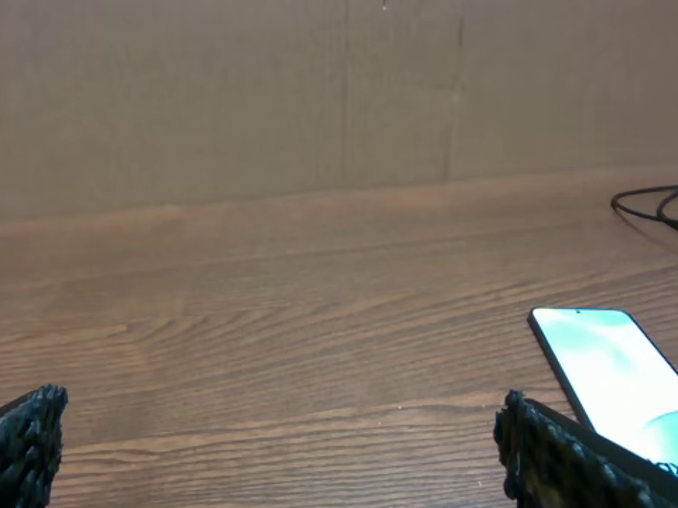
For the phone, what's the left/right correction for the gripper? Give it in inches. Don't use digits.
right by nine inches
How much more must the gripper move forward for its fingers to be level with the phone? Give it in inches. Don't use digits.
six inches
